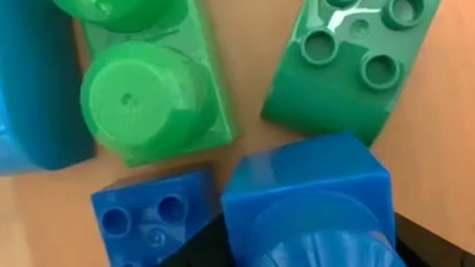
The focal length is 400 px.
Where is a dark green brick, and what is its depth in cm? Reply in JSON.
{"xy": [354, 48], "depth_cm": 10.0}
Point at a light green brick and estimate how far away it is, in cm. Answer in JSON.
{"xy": [133, 50], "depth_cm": 8.4}
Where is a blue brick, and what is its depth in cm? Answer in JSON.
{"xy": [319, 250], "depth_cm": 6.1}
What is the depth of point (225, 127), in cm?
10.4
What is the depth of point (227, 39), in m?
0.121
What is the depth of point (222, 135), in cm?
10.4
